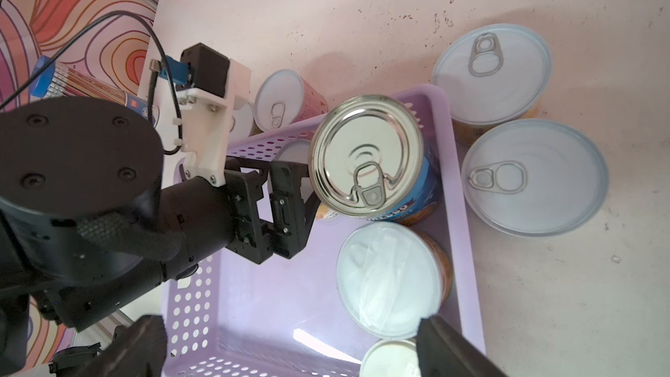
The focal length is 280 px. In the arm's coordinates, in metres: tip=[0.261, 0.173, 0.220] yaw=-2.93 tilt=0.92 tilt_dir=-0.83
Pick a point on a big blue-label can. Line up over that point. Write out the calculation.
Big blue-label can: pixel (367, 155)
Spot straight below the gripper: (396, 297)
Gap right in the picture ≈ -0.007 m
Gap up in the picture ≈ 0.093 m
Picture right, in the arm's axes = (cos(yaw), sin(yaw)) = (cos(-2.93), sin(-2.93)) = (-0.978, -0.210)
Picture up, in the arm's axes = (-sin(yaw), cos(yaw)) = (0.210, -0.978)
Move = gap right * picture right + gap up * picture up = -0.007 * (-0.978, -0.210) + 0.093 * (0.210, -0.978) = (0.026, -0.089) m
New position = tip + move = (0.261, 0.173) + (0.026, -0.089) = (0.287, 0.084) m
Distance to move = sqrt(0.026^2 + (-0.089)^2) = 0.093 m
Lined up to begin with (within 0.02 m)? 0.093 >= 0.02, so no
